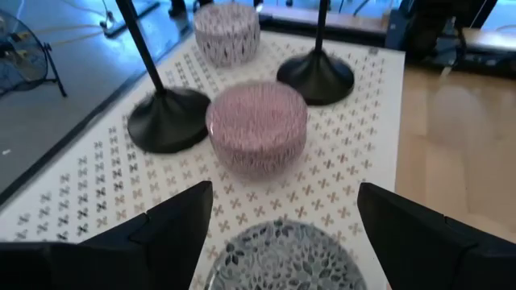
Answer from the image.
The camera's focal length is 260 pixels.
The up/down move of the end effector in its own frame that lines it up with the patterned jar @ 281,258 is 2.3cm down.
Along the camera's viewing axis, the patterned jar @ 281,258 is 10.5cm out.
